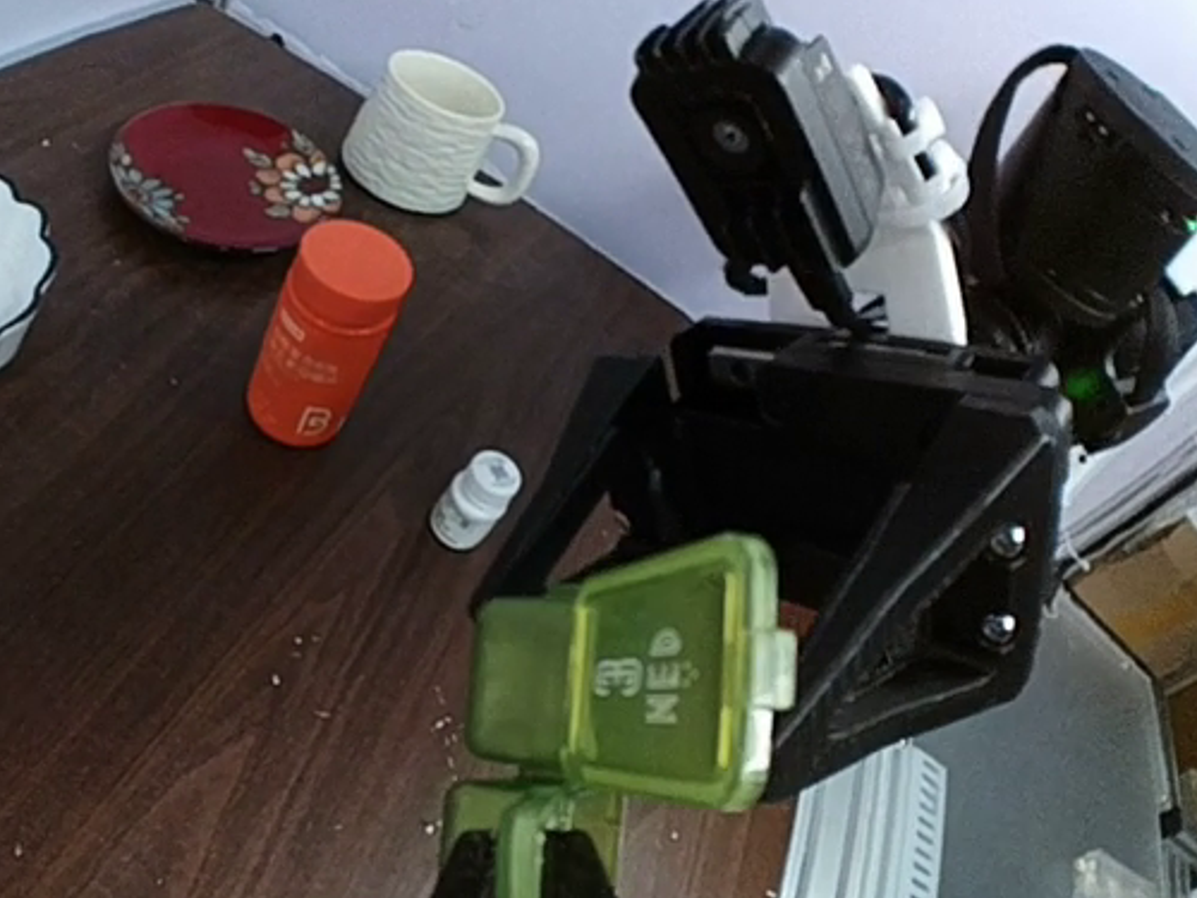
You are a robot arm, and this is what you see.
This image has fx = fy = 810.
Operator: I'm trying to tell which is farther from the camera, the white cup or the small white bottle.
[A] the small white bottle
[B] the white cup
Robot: [B] the white cup
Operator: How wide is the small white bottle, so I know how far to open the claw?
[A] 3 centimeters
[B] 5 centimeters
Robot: [A] 3 centimeters
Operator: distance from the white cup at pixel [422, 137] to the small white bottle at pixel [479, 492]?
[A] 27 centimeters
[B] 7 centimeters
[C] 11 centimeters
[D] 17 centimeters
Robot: [A] 27 centimeters
